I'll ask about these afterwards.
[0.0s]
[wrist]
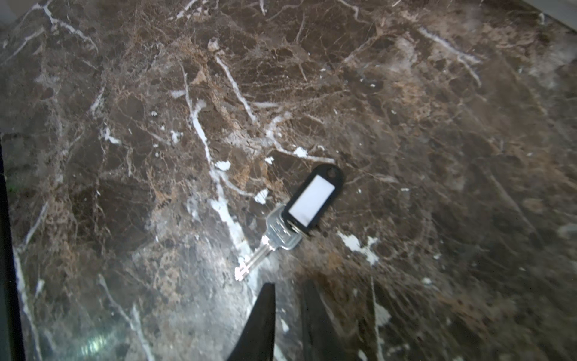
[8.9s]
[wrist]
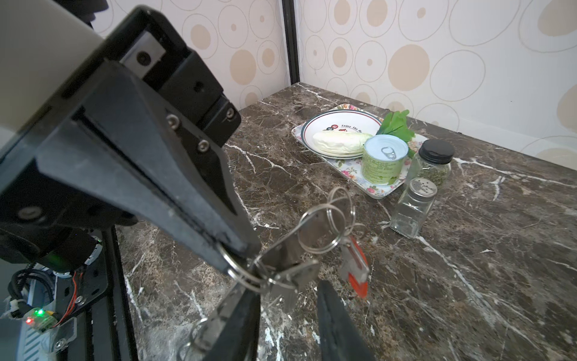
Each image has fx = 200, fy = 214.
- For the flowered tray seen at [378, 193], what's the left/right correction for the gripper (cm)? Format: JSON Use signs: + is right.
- {"right_cm": 17.3}
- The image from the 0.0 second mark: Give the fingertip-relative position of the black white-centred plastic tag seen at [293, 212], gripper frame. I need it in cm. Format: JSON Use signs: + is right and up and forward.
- {"right_cm": 0.5, "up_cm": 1.3, "forward_cm": 4.3}
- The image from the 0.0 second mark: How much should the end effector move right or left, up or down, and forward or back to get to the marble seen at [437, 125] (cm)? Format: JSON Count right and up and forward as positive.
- {"right_cm": 9.8, "up_cm": 5.8, "forward_cm": 6.8}
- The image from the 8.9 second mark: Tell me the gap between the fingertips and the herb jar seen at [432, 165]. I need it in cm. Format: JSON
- {"value_cm": 30.1}
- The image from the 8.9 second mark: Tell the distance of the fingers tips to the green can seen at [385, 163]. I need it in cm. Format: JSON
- {"value_cm": 32.3}
